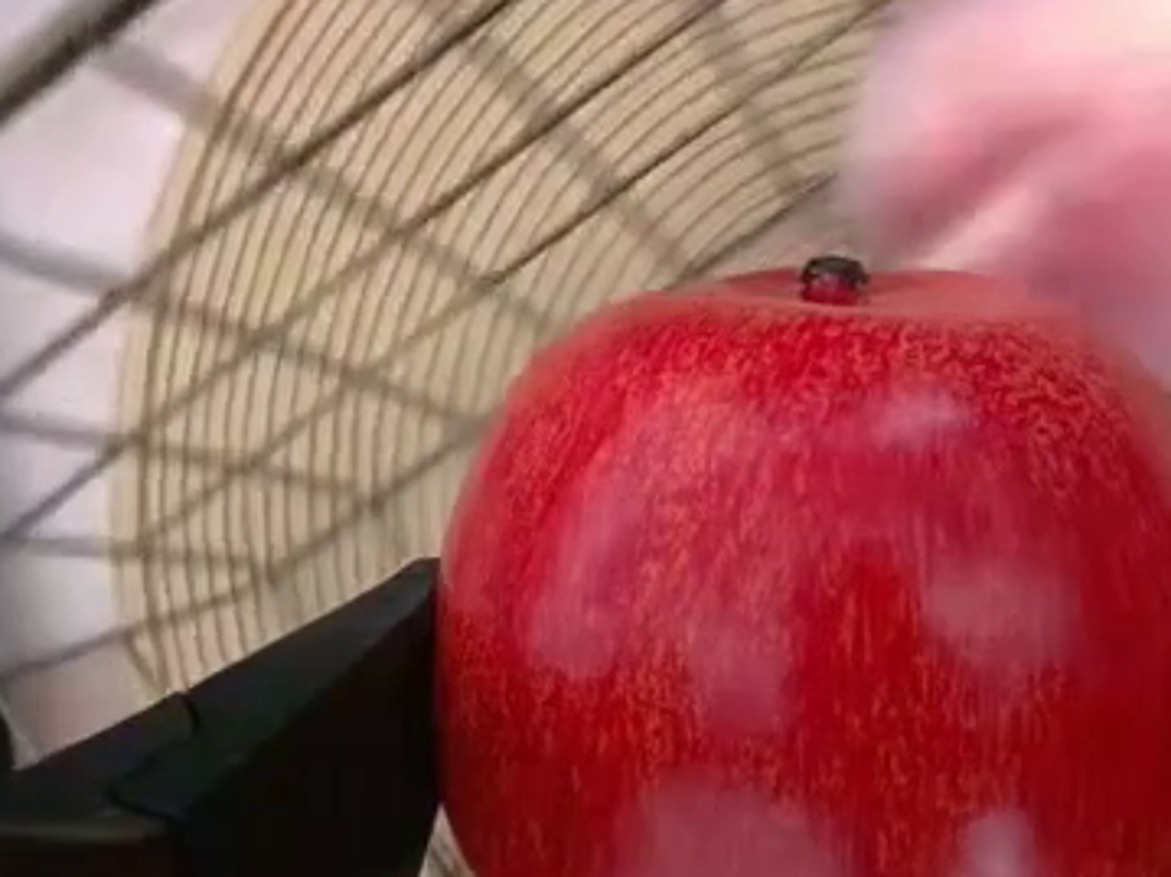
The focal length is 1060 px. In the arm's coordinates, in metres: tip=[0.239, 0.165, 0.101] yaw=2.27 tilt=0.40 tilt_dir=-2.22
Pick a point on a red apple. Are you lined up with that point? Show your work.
Red apple: pixel (846, 647)
Going straight down, the gripper lands at: (821, 609)
Gap right in the picture: about 0.002 m
Gap up in the picture: about 0.002 m
Picture right, in the arm's axes = (cos(yaw), sin(yaw)) = (cos(2.27), sin(2.27)) = (-0.644, 0.765)
Picture up, in the arm's axes = (-sin(yaw), cos(yaw)) = (-0.765, -0.644)
Move = gap right * picture right + gap up * picture up = 0.002 * (-0.644, 0.765) + 0.002 * (-0.765, -0.644) = (-0.003, 0.000) m
Goal = tip + move = (0.239, 0.165) + (-0.003, 0.000) = (0.236, 0.165) m
Length of the move = sqrt((-0.003)^2 + 0.000^2) = 0.003 m
Lined up (within 0.02 m)? 0.003 < 0.02, so yes
